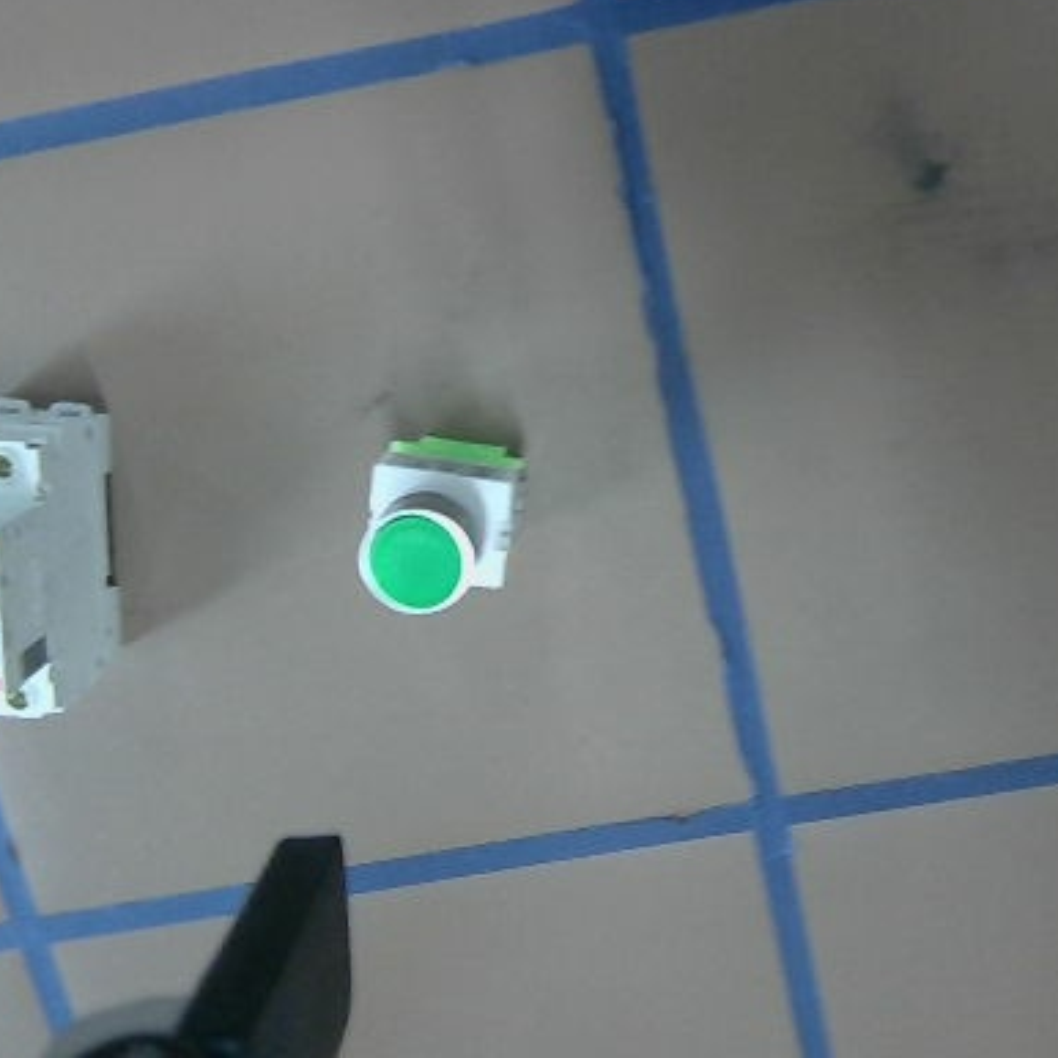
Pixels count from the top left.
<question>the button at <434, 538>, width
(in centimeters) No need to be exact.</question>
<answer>3</answer>
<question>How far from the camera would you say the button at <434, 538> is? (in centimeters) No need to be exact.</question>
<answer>30</answer>
